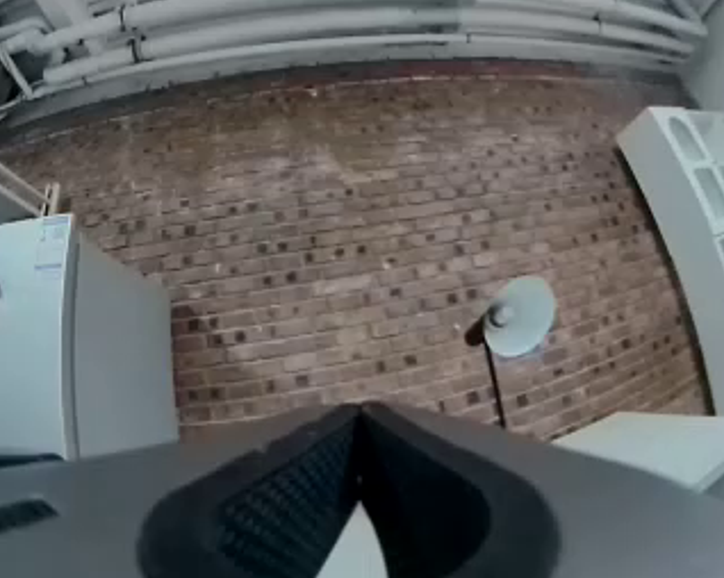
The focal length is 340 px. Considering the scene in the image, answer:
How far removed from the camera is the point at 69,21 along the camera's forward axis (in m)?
0.960

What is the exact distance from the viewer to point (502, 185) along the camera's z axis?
134.1cm

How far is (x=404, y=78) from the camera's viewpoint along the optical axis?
143.4 cm

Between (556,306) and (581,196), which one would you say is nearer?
(556,306)

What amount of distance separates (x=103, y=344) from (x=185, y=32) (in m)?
1.273

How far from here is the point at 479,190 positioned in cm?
132.6

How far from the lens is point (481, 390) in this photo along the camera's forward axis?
3.810 ft

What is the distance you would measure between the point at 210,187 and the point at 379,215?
2.192 feet

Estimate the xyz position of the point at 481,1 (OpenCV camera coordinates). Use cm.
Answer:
(59.4, -137.9, 126.1)

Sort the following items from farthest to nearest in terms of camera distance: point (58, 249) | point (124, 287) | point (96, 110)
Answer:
point (96, 110) > point (124, 287) > point (58, 249)

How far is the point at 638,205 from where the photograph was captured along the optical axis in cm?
138.7

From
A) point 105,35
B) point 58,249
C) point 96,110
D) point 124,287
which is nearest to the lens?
point 58,249

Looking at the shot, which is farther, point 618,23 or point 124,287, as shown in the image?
point 618,23

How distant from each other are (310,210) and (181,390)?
2.546ft

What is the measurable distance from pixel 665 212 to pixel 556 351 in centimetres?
86.0

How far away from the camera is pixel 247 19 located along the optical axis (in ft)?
3.676

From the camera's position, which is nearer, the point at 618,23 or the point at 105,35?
the point at 105,35

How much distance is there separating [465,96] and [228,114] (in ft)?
3.650

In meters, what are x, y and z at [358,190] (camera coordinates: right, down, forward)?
(-0.014, -0.380, 1.283)

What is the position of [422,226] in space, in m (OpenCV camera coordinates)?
(0.229, -0.233, 1.269)

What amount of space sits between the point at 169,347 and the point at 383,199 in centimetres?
91.4

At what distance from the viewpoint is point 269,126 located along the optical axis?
4.310 feet

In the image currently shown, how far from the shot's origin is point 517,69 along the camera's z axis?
152.6 cm
